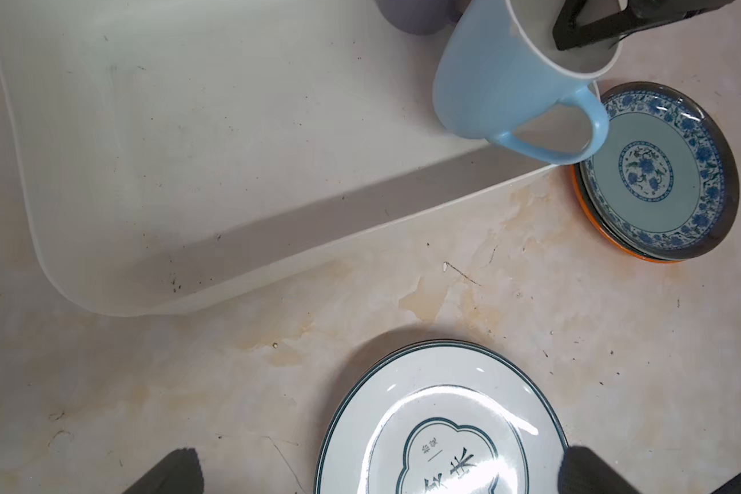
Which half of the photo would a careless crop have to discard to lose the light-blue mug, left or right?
right
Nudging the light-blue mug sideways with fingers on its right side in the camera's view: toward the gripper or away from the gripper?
toward the gripper
